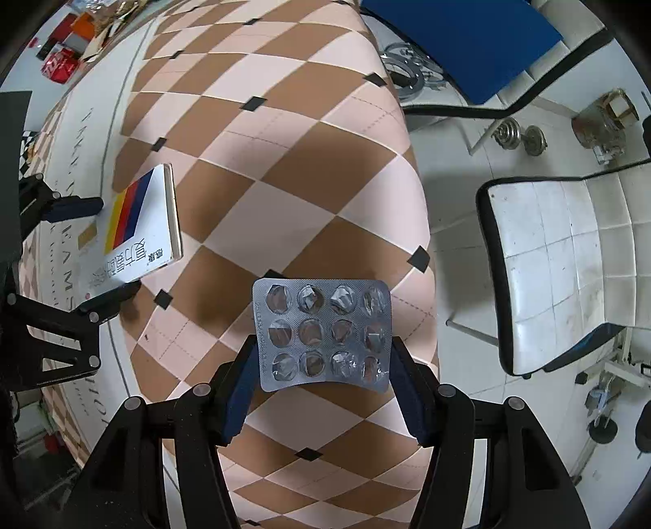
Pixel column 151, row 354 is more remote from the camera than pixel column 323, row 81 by 24 millimeters.
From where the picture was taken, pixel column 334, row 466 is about 139 millimeters away.
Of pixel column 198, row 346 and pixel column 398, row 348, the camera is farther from pixel column 198, row 346.
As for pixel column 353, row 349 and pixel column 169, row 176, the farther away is pixel column 169, row 176.
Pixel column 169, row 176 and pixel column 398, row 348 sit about 176 millimeters from each other.
